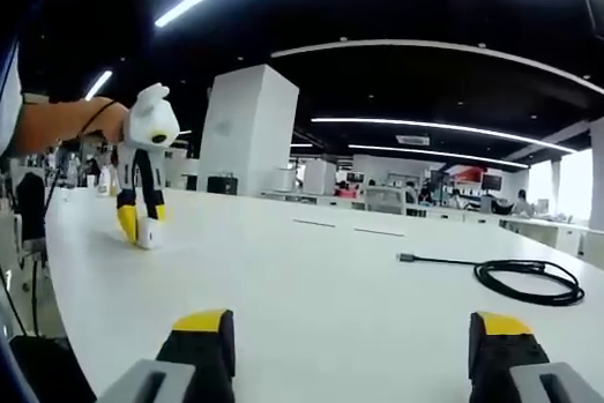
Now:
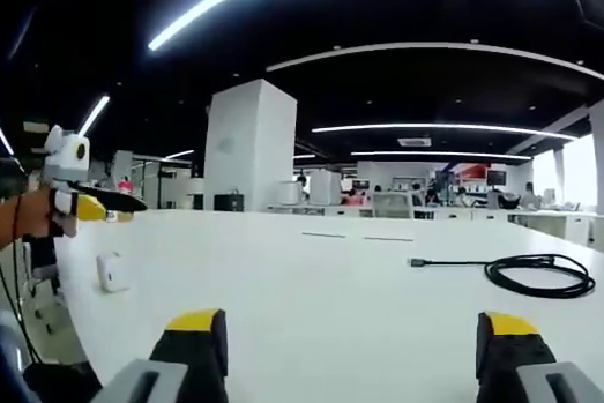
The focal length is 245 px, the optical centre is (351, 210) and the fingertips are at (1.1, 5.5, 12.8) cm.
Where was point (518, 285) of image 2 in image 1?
[508, 289]
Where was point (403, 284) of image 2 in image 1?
[395, 280]
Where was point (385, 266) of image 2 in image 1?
[376, 260]
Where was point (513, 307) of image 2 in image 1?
[502, 310]
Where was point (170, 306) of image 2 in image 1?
[168, 292]
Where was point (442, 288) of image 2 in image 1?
[431, 285]
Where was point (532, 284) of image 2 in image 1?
[522, 289]
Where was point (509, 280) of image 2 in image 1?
[499, 282]
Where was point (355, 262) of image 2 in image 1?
[343, 253]
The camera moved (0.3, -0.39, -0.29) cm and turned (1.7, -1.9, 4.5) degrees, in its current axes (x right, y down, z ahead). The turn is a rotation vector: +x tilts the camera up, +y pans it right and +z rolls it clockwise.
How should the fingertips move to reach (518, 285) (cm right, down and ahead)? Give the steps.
Same point in image 1: (508, 289)
Lens distortion: too large to triangulate
Depth ≈ 21.4 cm
Right of the camera ≈ 18.5 cm
Down from the camera ≈ 8.3 cm
Offset = (right, down, depth) - fingertips = (18.5, 8.3, 21.4) - (1.1, 5.5, 12.8) = (17.4, 2.8, 8.6) cm
Between the fingers? no
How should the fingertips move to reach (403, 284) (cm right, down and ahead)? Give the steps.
Same point in image 1: (395, 280)
Lens distortion: small
Without the rotation = (395, 280) rotated by (-1.7, 1.9, -4.5) degrees = (410, 284)
Shift in x = 410 - 403 = 7 px, too small to triangulate
Depth ≈ 27.4 cm
Right of the camera ≈ 6.2 cm
Down from the camera ≈ 8.7 cm
Offset = (right, down, depth) - fingertips = (6.2, 8.7, 27.4) - (1.1, 5.5, 12.8) = (5.1, 3.2, 14.6) cm
Between the fingers? no
